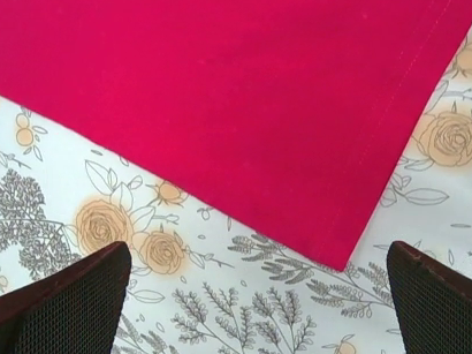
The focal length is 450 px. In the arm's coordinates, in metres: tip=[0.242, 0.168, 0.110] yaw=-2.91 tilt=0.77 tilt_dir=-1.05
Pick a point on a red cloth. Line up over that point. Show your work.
Red cloth: at (257, 55)
Spot straight below the gripper: (308, 204)
Offset right in the picture ≈ -0.027 m
Offset up in the picture ≈ 0.077 m
Picture right, in the arm's axes = (cos(yaw), sin(yaw)) = (cos(-2.91), sin(-2.91)) = (-0.973, -0.230)
Picture up, in the arm's axes = (-sin(yaw), cos(yaw)) = (0.230, -0.973)
Move = offset right × picture right + offset up × picture up = -0.027 × (-0.973, -0.230) + 0.077 × (0.230, -0.973) = (0.044, -0.069) m
New position = tip + move = (0.242, 0.168) + (0.044, -0.069) = (0.286, 0.099) m
Distance to move = √(0.044² + (-0.069)²) = 0.082 m
Already lined up (within 0.02 m)? 0.082 ≥ 0.02, so no
